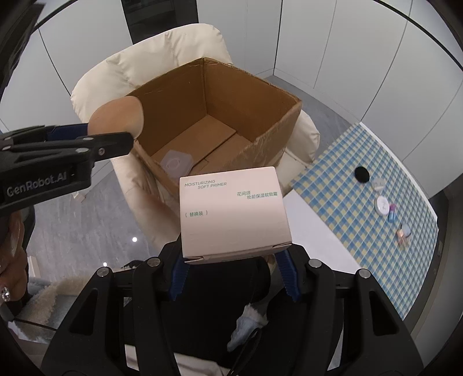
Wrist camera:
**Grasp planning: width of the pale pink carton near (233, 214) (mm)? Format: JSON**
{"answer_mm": 51}

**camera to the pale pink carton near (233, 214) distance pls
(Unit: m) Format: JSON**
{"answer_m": 0.082}

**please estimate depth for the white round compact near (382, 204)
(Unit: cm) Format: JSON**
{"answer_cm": 36.0}

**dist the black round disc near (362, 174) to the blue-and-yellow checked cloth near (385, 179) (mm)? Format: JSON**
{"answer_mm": 116}

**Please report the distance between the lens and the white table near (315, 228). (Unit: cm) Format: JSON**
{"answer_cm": 35.9}

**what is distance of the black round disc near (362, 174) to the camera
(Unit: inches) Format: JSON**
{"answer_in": 16.2}

